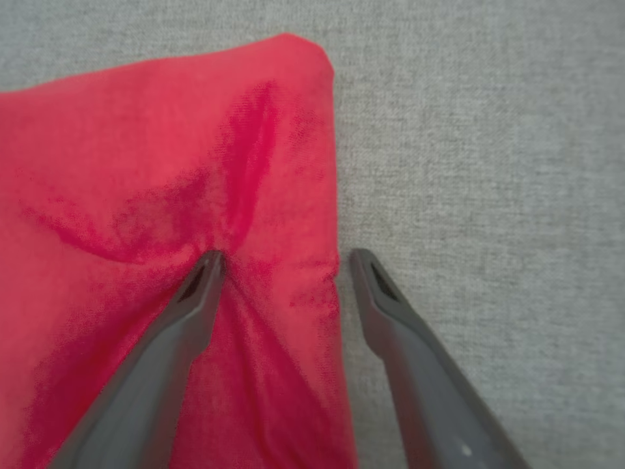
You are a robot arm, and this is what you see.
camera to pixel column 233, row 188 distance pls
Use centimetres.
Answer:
Close to 9.8 cm.
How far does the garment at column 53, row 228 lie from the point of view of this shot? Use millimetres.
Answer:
The depth is 92 mm.
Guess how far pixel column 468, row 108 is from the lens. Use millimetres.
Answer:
Roughly 106 mm from the viewpoint.
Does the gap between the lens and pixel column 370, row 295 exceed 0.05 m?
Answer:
Yes.
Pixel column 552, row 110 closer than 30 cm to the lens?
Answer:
Yes.
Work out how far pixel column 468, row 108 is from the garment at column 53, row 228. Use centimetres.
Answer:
It comes to 13.6 cm.
